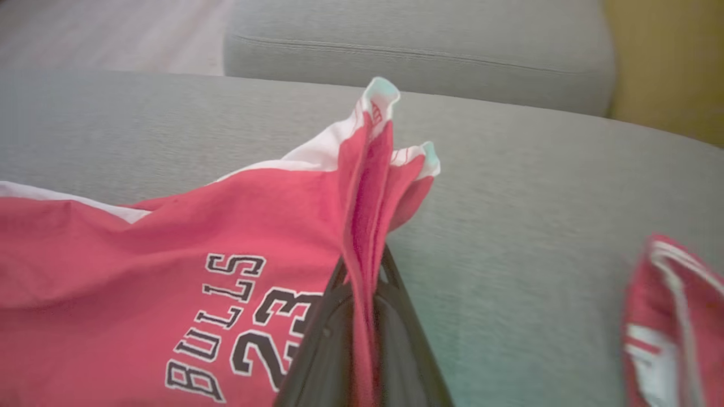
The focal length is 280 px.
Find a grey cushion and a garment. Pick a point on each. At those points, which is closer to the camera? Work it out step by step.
Grey cushion: pixel (521, 52), depth ≈ 31.6 cm
Garment: pixel (162, 289), depth ≈ 15.5 cm
Comparison: 15.5 < 31.6
Answer: garment
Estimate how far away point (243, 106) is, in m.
0.246
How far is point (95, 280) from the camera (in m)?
0.154
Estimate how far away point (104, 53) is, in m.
1.008
